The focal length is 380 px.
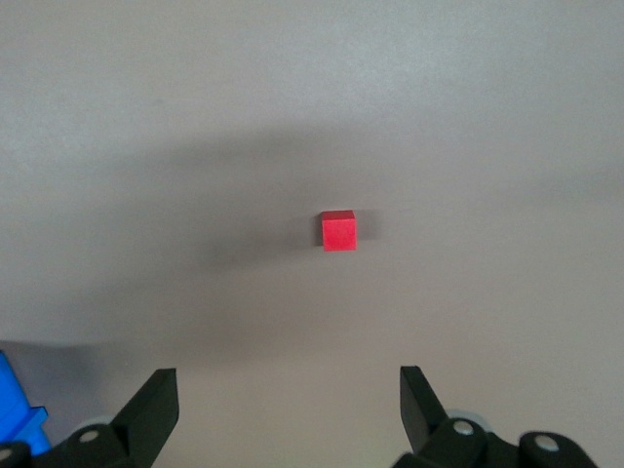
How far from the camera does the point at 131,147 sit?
0.406 metres

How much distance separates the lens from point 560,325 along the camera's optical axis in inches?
18.66

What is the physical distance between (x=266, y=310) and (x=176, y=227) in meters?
0.148

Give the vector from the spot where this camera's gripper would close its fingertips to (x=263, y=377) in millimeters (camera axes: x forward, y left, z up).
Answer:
(343, 57, -132)

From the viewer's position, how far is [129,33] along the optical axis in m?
0.368

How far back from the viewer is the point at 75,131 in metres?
0.401

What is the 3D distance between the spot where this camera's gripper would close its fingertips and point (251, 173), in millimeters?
288

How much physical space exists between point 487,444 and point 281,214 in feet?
1.151

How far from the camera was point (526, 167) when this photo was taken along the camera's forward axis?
408 millimetres

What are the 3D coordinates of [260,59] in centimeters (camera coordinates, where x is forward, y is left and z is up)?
(37.6, 5.3, 17.6)

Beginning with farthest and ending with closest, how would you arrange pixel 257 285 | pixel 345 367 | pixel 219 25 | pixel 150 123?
1. pixel 345 367
2. pixel 257 285
3. pixel 150 123
4. pixel 219 25

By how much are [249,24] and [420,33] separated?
6.60 inches

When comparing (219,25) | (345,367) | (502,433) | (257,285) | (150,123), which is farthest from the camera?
(502,433)

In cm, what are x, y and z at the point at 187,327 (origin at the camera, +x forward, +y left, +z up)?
(48.2, 16.2, -11.7)

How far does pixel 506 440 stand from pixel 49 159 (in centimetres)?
69.7

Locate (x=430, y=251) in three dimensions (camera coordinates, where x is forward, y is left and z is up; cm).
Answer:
(44.3, -13.6, -1.8)

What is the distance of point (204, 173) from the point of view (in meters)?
0.415

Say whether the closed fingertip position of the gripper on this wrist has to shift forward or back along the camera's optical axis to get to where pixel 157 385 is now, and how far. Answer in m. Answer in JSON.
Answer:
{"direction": "back", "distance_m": 0.030}

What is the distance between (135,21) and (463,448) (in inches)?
17.04

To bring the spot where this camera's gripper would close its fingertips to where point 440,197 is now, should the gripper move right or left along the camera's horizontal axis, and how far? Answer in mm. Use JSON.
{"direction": "right", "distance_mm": 152}

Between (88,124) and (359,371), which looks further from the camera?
(359,371)

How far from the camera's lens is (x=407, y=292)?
46.1 cm

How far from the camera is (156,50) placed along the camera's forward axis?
0.373m

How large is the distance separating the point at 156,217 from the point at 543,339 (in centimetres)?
50.4

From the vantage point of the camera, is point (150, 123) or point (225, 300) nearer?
point (150, 123)

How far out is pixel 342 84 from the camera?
383 mm

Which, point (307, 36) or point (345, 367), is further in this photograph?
point (345, 367)
